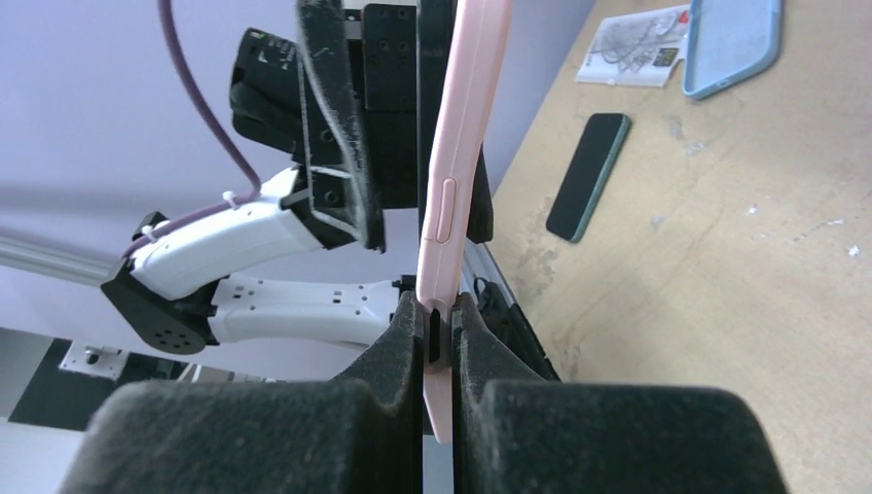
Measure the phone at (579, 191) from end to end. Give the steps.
Actual size: about 14.6 cm
Endpoints: (560, 237), (613, 113)
Size in the image = sqrt((613 - 560)^2 + (237 - 113)^2) = 135 px
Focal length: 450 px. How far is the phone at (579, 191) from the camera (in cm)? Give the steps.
Depth = focal length * actual size / size in the image = 450 * 14.6 / 135 = 48.7 cm
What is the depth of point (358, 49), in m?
0.215
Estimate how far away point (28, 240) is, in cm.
70.5
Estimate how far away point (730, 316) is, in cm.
30.9
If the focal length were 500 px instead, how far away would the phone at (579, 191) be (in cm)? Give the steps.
Depth = focal length * actual size / size in the image = 500 * 14.6 / 135 = 54.1 cm
